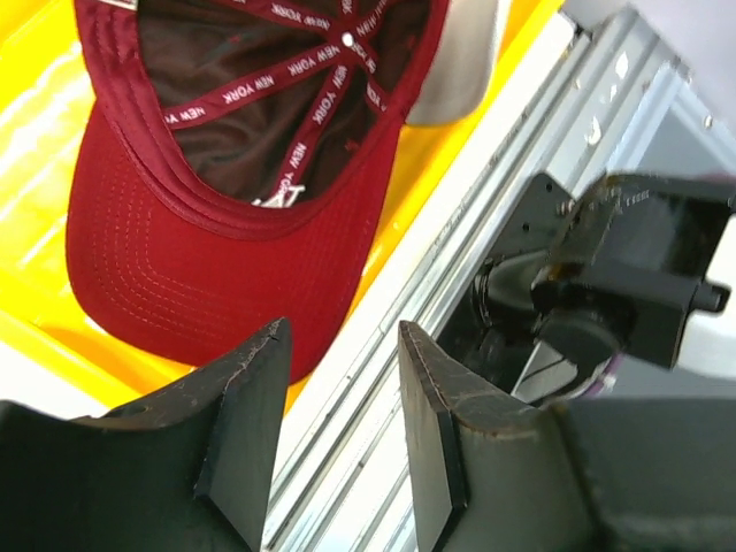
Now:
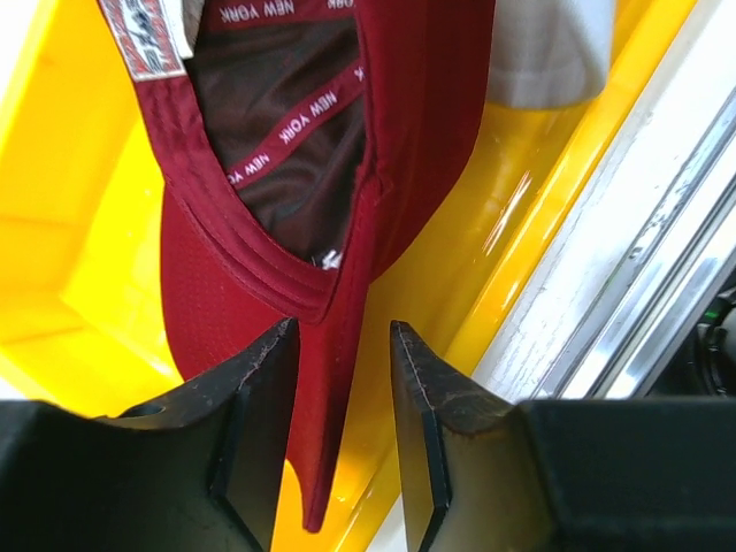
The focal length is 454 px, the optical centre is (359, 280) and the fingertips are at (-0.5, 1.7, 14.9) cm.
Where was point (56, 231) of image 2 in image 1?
out of view
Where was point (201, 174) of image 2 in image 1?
[139, 105]
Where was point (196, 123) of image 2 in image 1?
[134, 58]
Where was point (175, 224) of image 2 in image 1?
[101, 143]
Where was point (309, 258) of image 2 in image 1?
[241, 199]
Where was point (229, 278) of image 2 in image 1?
[159, 203]
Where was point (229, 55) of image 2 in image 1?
[176, 13]
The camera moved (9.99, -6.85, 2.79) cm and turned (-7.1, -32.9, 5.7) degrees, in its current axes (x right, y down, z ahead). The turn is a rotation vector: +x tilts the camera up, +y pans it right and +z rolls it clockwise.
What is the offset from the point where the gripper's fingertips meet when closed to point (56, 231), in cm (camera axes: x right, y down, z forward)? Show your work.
Same point in image 1: out of view, so can't triangulate
Estimated depth ~ 25.8 cm
Right of the camera ~ -17.4 cm
Down from the camera ~ -2.8 cm
From the fingertips = (right, down, depth) - fingertips = (-17.4, -2.8, 25.8) - (-0.5, 1.7, 14.9) = (-16.9, -4.5, 10.9) cm
Between the fingers? no
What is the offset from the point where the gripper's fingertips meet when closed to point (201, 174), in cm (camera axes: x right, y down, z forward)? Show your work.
Same point in image 1: (139, 105)
Lens distortion: small
With the camera's turn undone = (139, 105) rotated by (7.1, 32.9, -5.7) degrees = (393, 68)
Parallax in x = 393 - 201 = 192 px
Pixels from centre = 393 - 359 = 34 px
Depth = (focal length * move right - pixels from centre * move ahead) / parallax = (454 * 9.99 - 34 * 2.79) / 192 = (4535.46 - 94.86) / 192 = 4440.6 / 192 = 23.1 cm
Right of the camera = (x - centre x) * depth / focal length = (201 - 359) * 23.1 / 454 = -8.0 cm
Down from the camera = (y - centre y) * depth / focal length = (174 - 280) * 23.1 / 454 = -5.4 cm
From the fingertips = (right, down, depth) - fingertips = (-8.0, -5.4, 23.1) - (-0.5, 1.7, 14.9) = (-7.5, -7.1, 8.2) cm
Between the fingers? no
